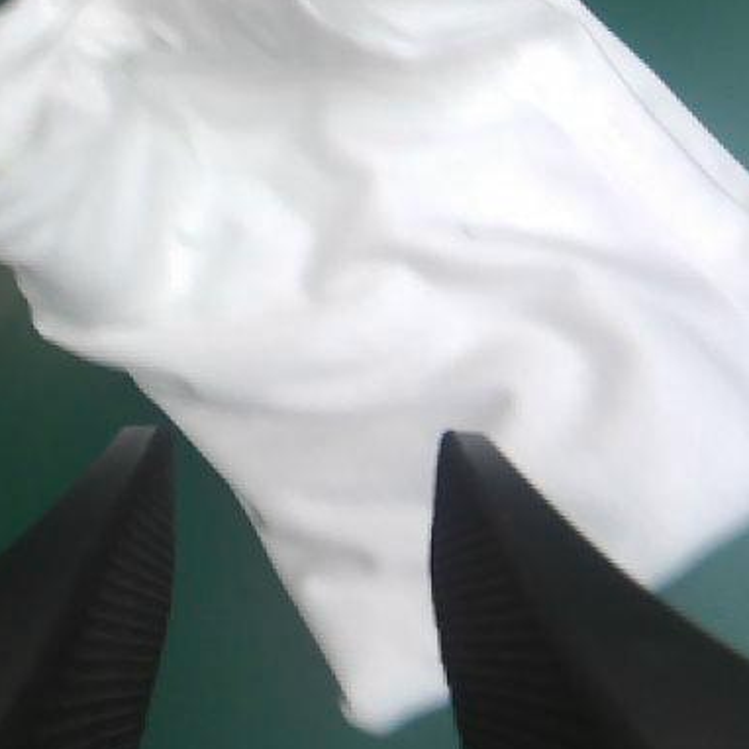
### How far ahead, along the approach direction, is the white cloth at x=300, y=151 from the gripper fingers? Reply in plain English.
That'd be 18.4 cm.

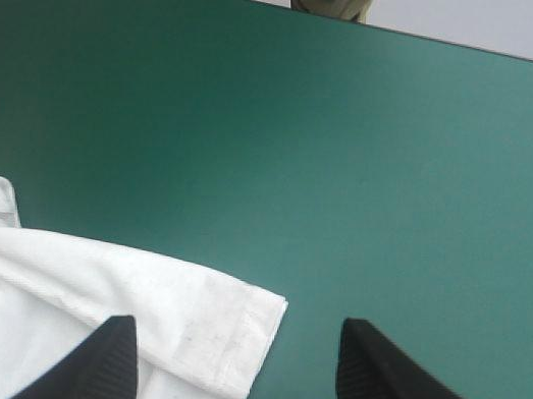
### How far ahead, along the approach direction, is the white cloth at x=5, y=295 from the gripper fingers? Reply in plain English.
That'd be 19.2 cm.

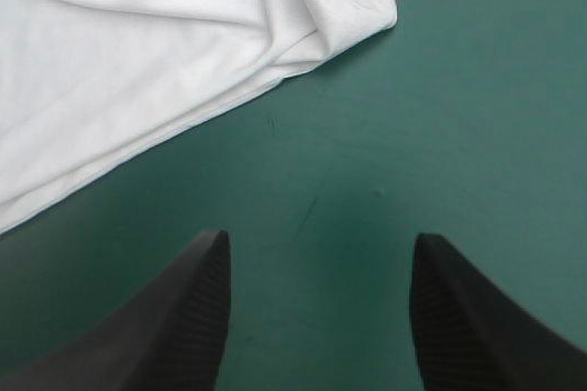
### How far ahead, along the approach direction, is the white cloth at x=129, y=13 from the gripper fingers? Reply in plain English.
That'd be 24.3 cm.

